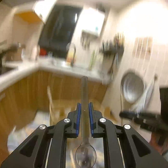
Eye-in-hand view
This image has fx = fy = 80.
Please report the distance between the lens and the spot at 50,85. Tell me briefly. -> The spot at 50,85 is at a depth of 103.7cm.
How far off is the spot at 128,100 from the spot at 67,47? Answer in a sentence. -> The direct distance between the spot at 67,47 and the spot at 128,100 works out to 139.3cm.
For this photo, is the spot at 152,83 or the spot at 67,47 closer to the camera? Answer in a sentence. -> Between the spot at 152,83 and the spot at 67,47, the one that comes first in depth is the spot at 152,83.
